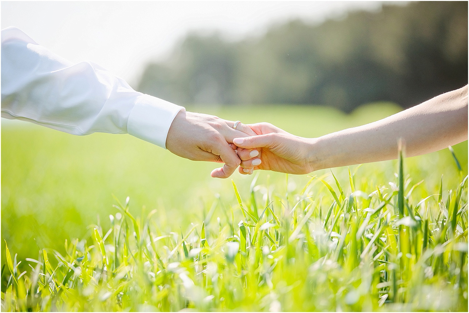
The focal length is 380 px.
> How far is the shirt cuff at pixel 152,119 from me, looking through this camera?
Looks like 60.5 cm.
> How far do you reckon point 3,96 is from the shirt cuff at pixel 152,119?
21.7 cm or so.
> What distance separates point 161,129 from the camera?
Maybe 60.5 cm.
